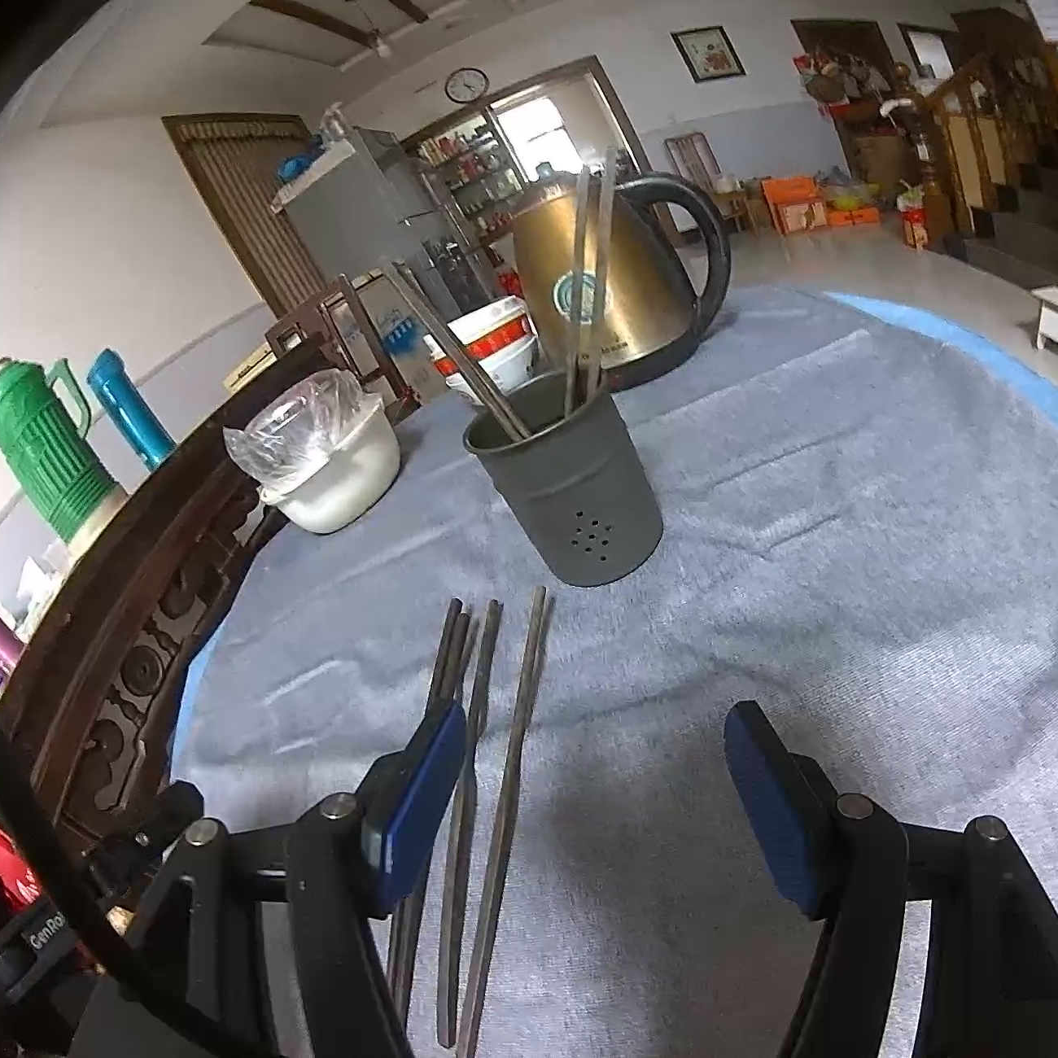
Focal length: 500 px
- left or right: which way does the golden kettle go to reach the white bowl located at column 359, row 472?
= left
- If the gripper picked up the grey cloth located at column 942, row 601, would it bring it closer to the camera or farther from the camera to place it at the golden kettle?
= farther
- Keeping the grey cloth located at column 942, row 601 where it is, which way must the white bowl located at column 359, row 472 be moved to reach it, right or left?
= right
